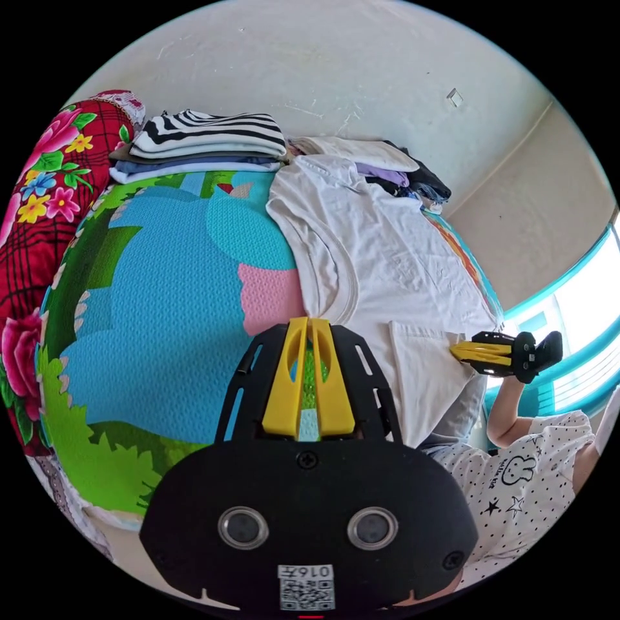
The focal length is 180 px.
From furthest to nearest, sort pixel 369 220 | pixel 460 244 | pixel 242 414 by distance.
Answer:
pixel 460 244, pixel 369 220, pixel 242 414

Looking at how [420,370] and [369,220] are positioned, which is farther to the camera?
[369,220]

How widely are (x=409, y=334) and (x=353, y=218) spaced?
0.27m

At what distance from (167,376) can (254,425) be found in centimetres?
13.5

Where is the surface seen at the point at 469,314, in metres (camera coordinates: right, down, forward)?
(0.445, -0.007, 0.396)

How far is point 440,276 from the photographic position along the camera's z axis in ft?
1.33

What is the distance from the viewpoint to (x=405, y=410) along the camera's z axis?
20.6 cm

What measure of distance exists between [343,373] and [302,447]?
41 millimetres

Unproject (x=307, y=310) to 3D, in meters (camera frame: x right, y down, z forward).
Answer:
(-0.004, -0.007, 0.217)

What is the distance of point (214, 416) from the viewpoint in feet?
0.45

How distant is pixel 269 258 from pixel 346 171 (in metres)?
0.41

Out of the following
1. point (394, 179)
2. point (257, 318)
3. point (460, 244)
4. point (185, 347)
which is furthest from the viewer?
point (460, 244)

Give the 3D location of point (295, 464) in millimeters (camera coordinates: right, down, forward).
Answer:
(-5, 44, 44)

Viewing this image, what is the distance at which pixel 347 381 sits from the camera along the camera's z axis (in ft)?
0.26

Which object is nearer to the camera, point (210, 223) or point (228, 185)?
point (210, 223)

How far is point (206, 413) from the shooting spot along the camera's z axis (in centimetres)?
13.5

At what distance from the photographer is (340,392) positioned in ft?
0.24

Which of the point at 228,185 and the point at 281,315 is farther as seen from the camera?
the point at 228,185

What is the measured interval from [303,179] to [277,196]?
4.30 inches

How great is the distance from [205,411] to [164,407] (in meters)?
0.04

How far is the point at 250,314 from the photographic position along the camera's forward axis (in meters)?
0.19

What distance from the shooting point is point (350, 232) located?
33.0 cm

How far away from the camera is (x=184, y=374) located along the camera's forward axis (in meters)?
0.14
